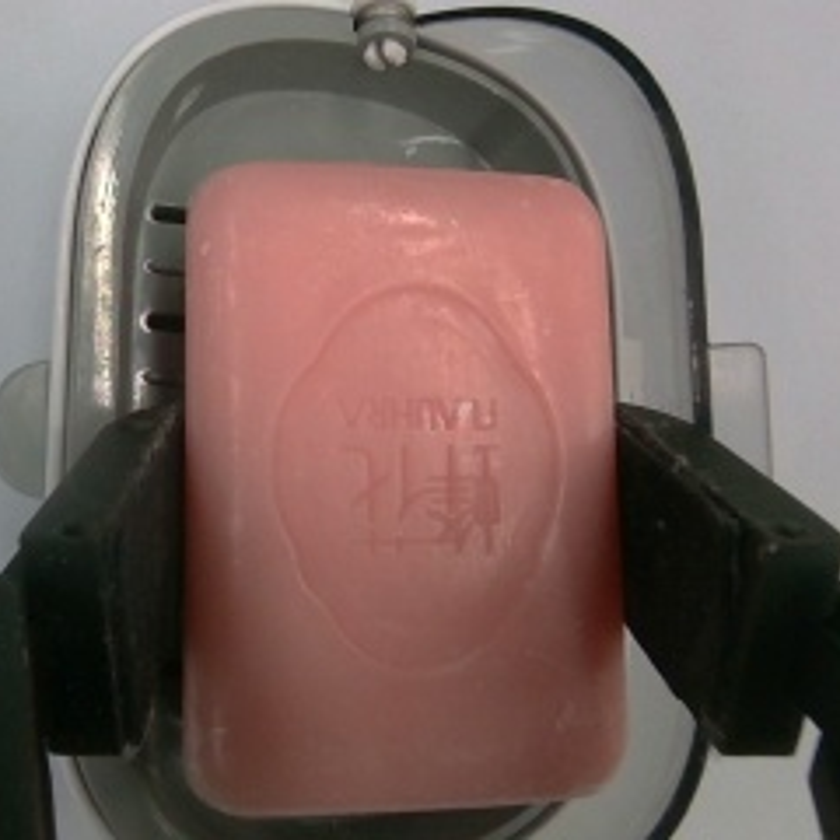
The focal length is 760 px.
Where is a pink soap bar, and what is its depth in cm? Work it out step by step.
Pixel: (397, 481)
Edges: (187, 490), (614, 490)
Apparent size = 614 − 187 = 427 px
True size ≈ 4.6 cm
Distance = focal length × true size ÷ apparent size = 760 × 4.6 ÷ 427 = 8.2 cm
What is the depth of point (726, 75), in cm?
18.3
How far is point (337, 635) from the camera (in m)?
0.077
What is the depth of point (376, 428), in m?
0.079
